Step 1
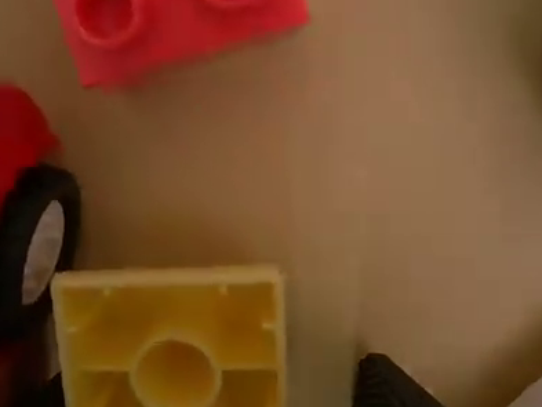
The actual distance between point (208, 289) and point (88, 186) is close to 4 centimeters.
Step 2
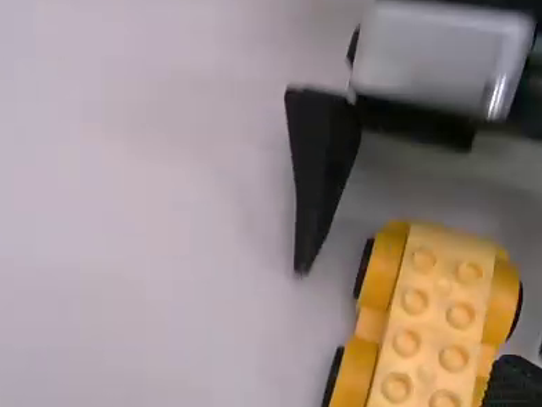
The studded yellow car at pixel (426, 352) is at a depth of 19 centimeters.
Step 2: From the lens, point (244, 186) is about 27 centimeters away.
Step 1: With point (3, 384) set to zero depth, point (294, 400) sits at 2 centimeters.
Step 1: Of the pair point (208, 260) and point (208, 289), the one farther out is point (208, 260).
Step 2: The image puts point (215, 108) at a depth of 29 centimeters.
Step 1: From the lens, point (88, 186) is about 10 centimeters away.
